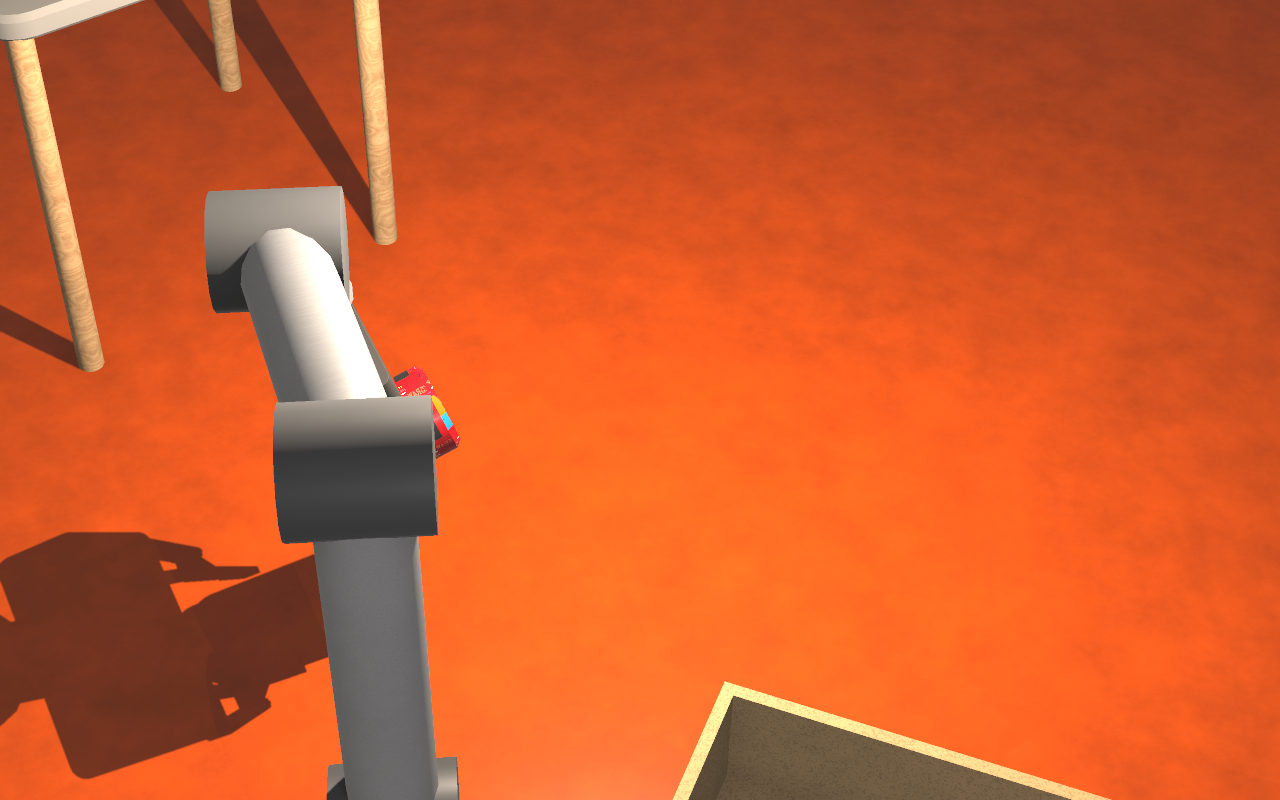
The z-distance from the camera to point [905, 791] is 1.8 m.
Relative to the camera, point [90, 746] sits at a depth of 1.9 m.
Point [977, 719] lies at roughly 1.9 m from the camera.
